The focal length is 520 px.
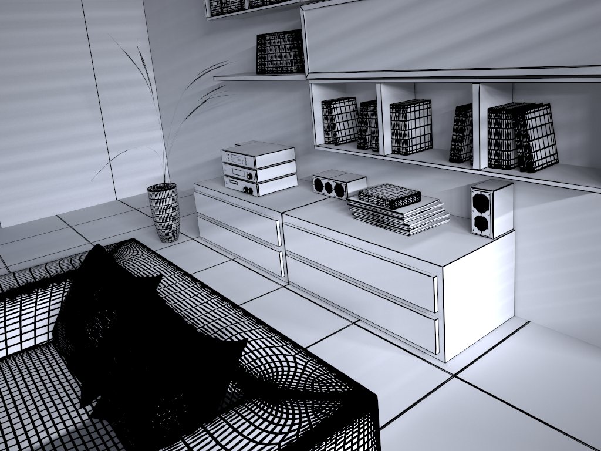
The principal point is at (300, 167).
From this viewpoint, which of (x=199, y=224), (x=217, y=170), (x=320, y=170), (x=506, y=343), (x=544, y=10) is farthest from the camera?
(x=217, y=170)

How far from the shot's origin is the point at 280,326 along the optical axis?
265 cm

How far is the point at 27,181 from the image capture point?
4.83 m

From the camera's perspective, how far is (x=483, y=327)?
94.0 inches

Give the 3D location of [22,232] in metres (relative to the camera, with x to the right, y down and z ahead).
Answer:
(-2.46, 0.57, 4.56)

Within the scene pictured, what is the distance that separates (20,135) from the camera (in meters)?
4.75

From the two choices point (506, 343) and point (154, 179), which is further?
point (154, 179)

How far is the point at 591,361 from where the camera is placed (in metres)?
2.16

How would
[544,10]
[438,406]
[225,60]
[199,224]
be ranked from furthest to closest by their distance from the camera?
[225,60]
[199,224]
[438,406]
[544,10]

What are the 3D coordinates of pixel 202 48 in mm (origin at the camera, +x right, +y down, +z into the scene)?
(-856, -1039, 4502)

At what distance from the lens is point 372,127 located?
2731 millimetres

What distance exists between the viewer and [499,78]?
2050 mm

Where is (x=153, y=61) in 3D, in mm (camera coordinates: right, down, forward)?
(-1532, -1110, 5389)

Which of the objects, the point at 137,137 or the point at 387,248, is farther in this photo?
the point at 137,137

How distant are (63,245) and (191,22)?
2.16 meters

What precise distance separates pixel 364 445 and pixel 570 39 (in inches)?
57.7

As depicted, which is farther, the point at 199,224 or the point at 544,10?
the point at 199,224

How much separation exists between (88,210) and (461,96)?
12.9ft

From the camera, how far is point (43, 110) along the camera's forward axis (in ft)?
15.9

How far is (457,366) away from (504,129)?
40.2 inches

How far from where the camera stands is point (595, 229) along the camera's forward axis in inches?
84.9

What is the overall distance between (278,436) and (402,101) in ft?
6.19

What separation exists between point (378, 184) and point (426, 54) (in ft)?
3.40
